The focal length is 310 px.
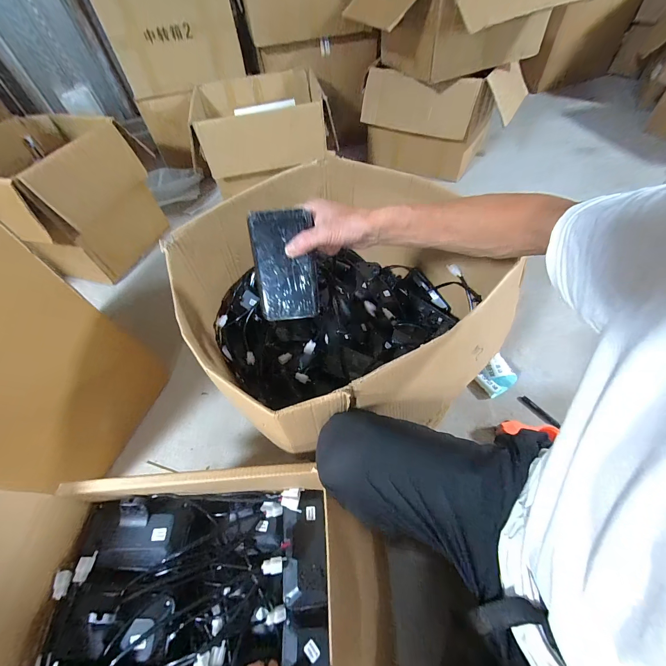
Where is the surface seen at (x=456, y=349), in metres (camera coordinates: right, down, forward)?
(0.213, 0.029, 0.526)

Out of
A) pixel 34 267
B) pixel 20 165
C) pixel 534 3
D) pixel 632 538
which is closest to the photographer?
pixel 632 538

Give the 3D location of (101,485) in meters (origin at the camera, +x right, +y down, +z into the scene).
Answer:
(-0.359, 0.237, 0.474)

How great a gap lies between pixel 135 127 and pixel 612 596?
2789 mm

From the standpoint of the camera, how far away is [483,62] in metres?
1.178

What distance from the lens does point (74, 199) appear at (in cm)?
115.4

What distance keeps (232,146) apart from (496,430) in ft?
4.668

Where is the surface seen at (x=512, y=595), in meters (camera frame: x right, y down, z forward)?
(0.221, 0.324, 0.377)

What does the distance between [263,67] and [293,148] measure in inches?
24.46

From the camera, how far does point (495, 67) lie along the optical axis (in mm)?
1242

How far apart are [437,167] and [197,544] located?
6.322ft

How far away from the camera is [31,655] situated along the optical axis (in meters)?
0.420

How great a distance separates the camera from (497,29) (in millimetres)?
1028

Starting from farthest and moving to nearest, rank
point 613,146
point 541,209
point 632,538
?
point 613,146 > point 541,209 > point 632,538

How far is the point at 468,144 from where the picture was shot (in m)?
1.494

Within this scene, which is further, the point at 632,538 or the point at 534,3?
the point at 534,3

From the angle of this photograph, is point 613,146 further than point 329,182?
Yes

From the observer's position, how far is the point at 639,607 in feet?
0.700

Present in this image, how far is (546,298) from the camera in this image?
1.037m

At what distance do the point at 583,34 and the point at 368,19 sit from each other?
5.294 feet

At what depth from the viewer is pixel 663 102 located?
1.644m

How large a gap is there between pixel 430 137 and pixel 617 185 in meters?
1.195

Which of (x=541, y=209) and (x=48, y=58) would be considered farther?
(x=48, y=58)
